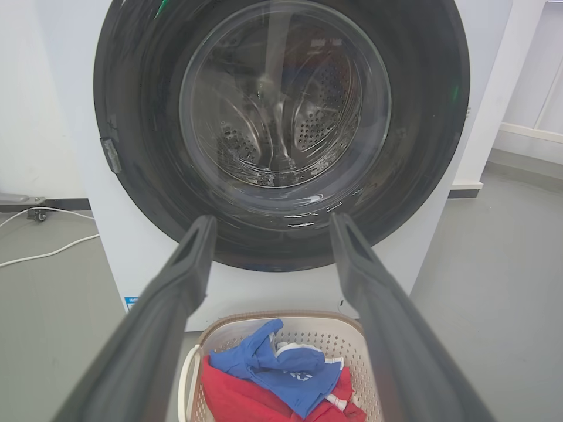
camera-to-pixel <396, 182> distance ... 44.6 centimetres
camera-to-pixel <83, 337> distance ... 64.3 centimetres
camera-to-pixel <210, 356> distance ... 45.3 centimetres
camera-to-pixel <319, 37> distance ... 38.0 centimetres
camera-to-pixel <142, 165> distance ... 39.6 centimetres
camera-to-pixel <468, 258> distance ... 92.3 centimetres
pixel <60, 339> z-depth ... 63.8 centimetres
direct distance pixel <142, 165>–pixel <83, 337> ... 49.5 centimetres
